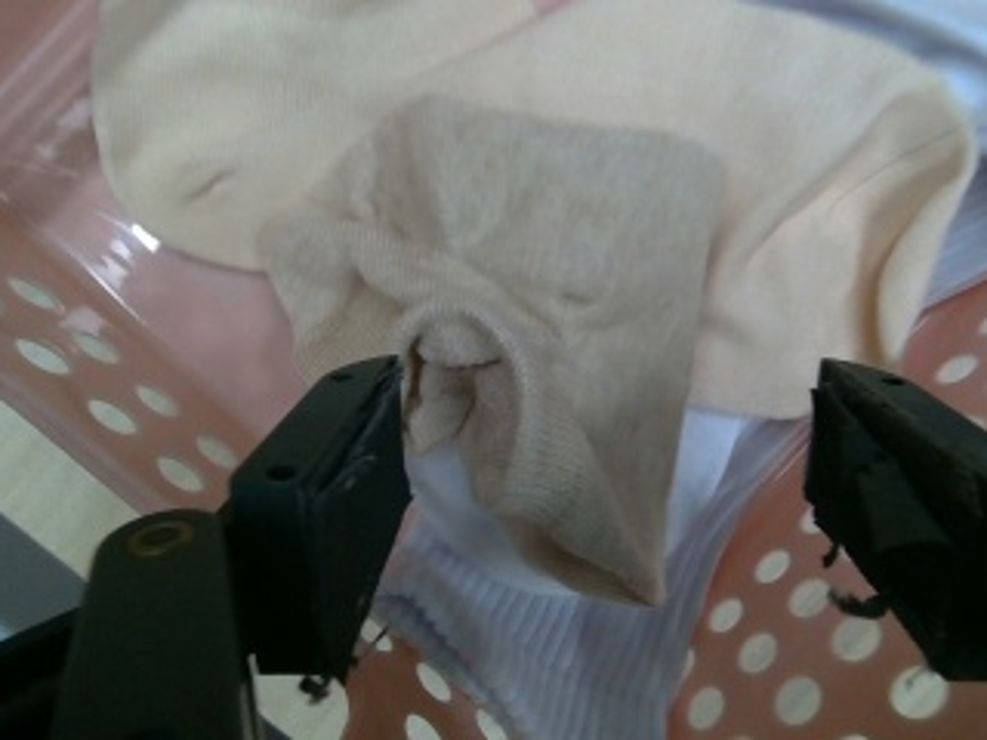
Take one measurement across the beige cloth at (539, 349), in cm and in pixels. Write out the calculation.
Actual size ≈ 8.2 cm
Endpoints: (292, 313), (688, 372)
Apparent size = √((688 - 292)² + (372 - 313)²) = 400 px
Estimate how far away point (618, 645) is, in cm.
14.8
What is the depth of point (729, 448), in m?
0.153
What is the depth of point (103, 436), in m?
0.111
